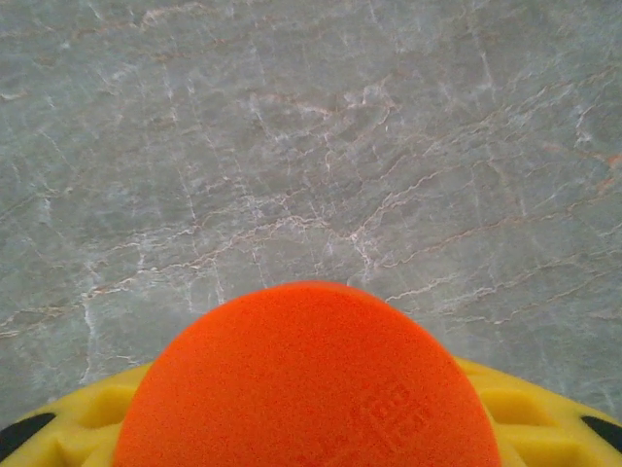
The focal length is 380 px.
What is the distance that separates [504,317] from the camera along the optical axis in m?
0.196

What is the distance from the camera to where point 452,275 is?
20.0cm

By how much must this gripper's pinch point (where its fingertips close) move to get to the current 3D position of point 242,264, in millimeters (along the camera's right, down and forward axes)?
(-39, -17, 108)

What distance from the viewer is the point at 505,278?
7.86 inches

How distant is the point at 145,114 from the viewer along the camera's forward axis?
21.7 cm

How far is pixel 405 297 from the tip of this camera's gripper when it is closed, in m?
0.115

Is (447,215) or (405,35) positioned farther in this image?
(405,35)

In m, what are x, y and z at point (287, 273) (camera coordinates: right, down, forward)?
(-0.015, 0.023, 0.200)

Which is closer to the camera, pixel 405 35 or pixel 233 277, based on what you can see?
pixel 233 277

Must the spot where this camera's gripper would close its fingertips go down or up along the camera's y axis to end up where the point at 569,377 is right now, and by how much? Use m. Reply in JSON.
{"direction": "down", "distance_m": 0.039}

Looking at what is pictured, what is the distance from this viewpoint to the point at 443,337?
0.637 ft

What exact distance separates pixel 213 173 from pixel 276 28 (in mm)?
97

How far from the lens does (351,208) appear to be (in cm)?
20.7

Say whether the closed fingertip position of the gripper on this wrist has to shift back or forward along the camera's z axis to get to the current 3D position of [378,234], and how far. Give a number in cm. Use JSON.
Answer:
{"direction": "forward", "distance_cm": 11.1}

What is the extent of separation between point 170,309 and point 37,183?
0.345 feet

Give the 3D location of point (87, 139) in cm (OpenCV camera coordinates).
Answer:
(-12.9, -5.2, 21.4)

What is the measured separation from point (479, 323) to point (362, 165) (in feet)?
0.340

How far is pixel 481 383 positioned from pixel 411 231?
0.135 m

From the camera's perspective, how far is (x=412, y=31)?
22.7 cm

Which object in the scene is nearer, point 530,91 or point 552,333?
point 552,333

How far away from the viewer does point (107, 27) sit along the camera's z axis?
227mm

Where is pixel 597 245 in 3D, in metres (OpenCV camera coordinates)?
(0.152, 0.008, 0.203)

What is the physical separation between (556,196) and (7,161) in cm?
30.7

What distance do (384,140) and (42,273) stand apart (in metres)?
0.199

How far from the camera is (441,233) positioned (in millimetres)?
204
